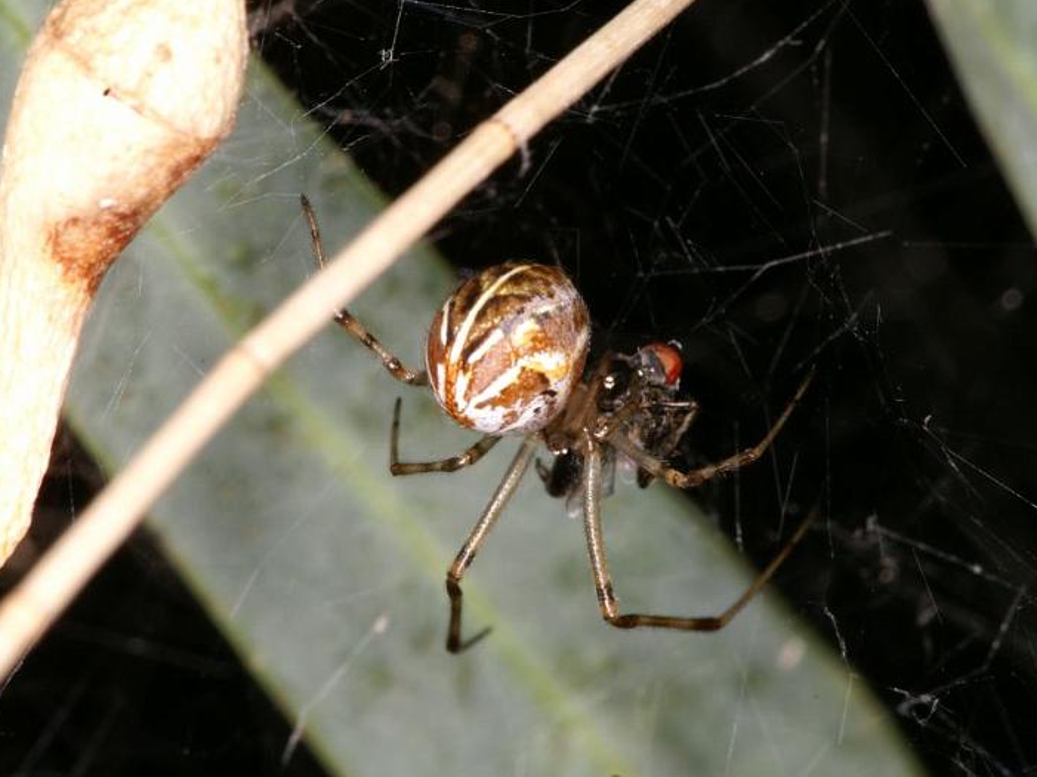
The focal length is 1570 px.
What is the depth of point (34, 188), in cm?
2.4
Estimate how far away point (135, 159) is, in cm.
2.4
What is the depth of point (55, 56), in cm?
2.4
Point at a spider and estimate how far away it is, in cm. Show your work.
Location: (554, 409)
Endpoints: (301, 200), (758, 591)
Apparent span = √((758 - 301)² + (591 - 200)²) = 601 px
Real span ≈ 1.3 cm
Depth = focal length · real span / apparent span = 1570 · 1.3 / 601 = 3.4 cm
